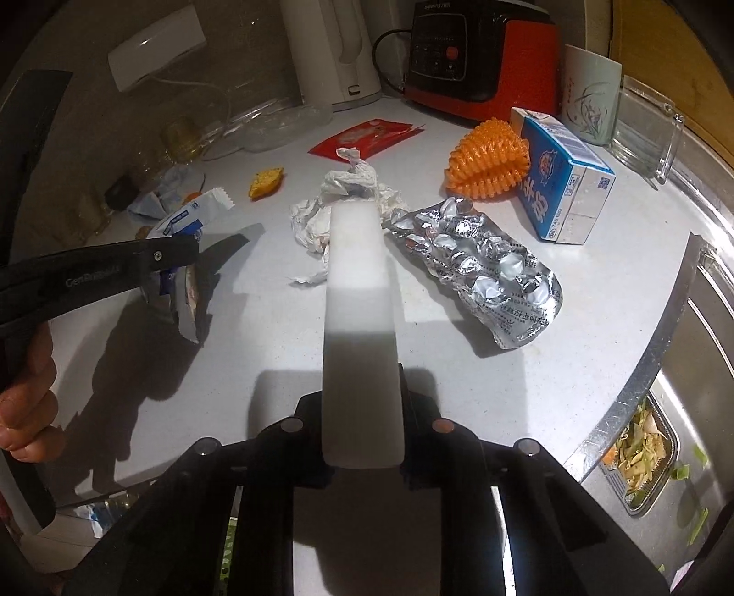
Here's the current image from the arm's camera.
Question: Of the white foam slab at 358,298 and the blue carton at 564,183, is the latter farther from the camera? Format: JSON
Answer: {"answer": true}

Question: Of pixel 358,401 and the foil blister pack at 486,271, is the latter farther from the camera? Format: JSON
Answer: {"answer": true}

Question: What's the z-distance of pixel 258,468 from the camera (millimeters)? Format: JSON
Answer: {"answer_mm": 58}

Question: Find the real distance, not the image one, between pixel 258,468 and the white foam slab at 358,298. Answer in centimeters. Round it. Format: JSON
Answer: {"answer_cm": 6}

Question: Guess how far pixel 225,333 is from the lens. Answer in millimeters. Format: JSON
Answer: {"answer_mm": 169}

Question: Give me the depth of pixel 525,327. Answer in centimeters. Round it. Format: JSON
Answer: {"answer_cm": 13}

